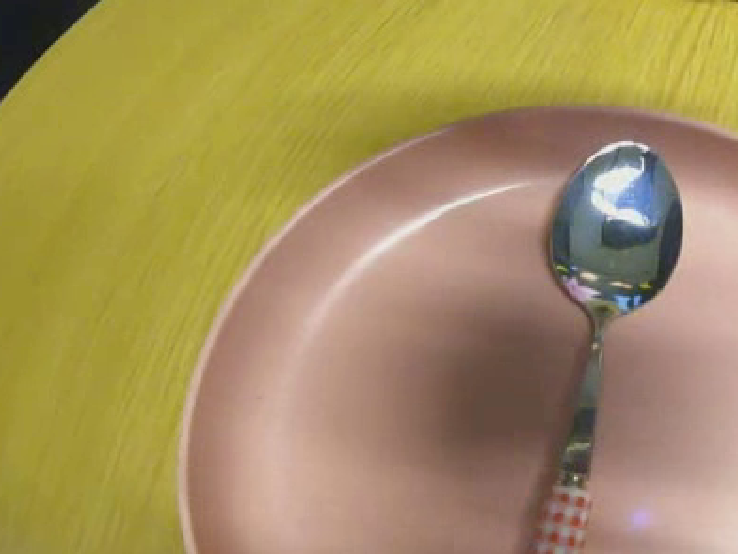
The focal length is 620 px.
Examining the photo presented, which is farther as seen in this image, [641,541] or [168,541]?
[168,541]

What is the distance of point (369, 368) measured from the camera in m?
0.166

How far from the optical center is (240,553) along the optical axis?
0.142 m

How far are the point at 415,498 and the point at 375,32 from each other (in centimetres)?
22.8

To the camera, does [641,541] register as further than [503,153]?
No

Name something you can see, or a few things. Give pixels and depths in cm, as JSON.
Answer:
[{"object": "spoon", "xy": [582, 419], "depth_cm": 13.9}, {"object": "worktop", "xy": [93, 249], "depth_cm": 25.2}, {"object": "pink plate", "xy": [319, 438], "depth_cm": 16.1}]

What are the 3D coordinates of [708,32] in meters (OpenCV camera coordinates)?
(0.129, -0.126, 0.214)

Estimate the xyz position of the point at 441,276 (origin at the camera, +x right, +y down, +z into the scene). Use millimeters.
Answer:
(20, 0, 172)

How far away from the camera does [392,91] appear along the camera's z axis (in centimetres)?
23.9

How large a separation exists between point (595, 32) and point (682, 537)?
22.1 centimetres

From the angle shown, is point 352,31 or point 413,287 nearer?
point 413,287

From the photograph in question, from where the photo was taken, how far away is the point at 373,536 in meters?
0.145

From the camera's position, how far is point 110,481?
0.634ft

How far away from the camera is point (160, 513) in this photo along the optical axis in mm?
180

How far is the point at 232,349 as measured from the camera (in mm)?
160

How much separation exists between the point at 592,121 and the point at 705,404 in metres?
0.096

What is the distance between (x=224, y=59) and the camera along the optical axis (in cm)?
29.6

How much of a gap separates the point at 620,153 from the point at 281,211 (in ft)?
0.384
